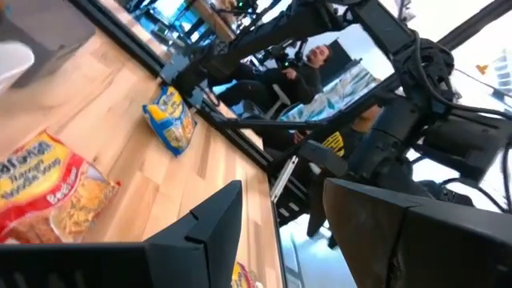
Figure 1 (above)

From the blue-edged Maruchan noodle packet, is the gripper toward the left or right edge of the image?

Right

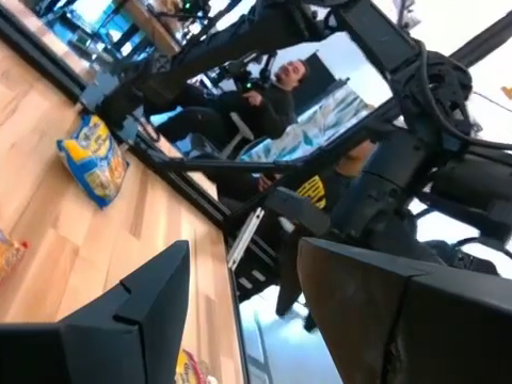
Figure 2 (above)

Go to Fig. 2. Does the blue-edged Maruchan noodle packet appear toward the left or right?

Left

